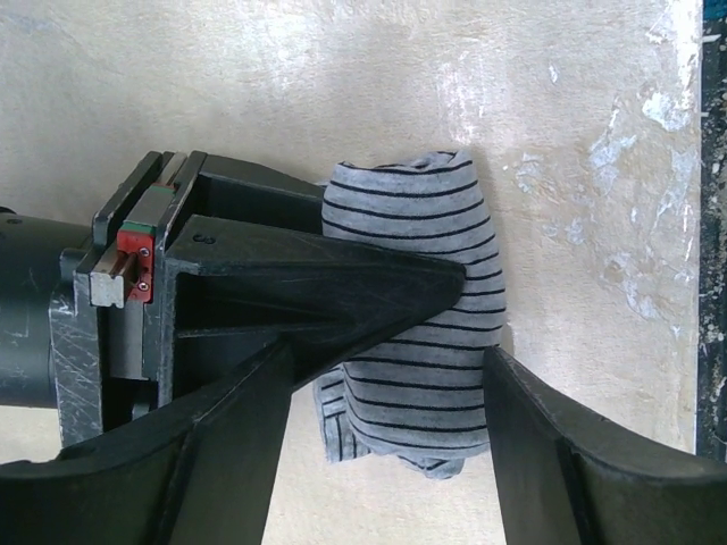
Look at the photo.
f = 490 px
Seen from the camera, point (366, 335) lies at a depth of 15.0 centimetres.
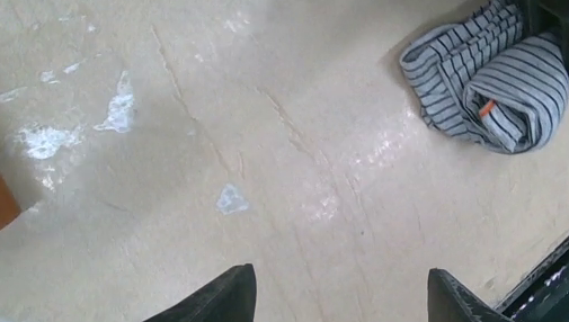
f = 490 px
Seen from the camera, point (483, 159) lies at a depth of 30.5 centimetres.
